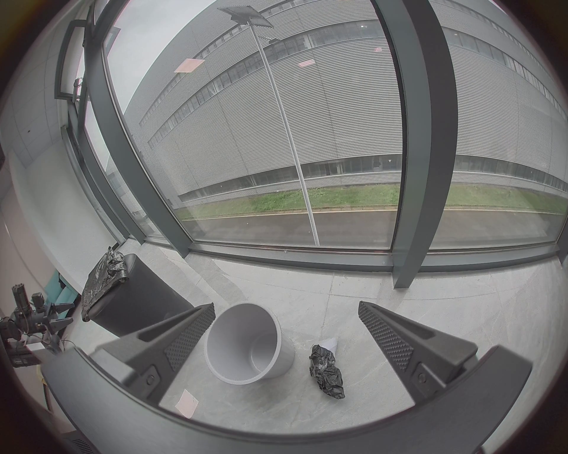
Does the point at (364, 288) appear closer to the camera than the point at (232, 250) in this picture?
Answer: yes
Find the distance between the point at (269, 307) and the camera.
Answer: 63.8 centimeters
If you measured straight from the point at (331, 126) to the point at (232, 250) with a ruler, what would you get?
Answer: 84.7 centimeters
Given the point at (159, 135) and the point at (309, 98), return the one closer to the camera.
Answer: the point at (309, 98)
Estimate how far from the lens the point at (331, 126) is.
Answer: 39.4 centimeters
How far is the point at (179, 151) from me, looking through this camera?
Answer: 62.5 centimeters
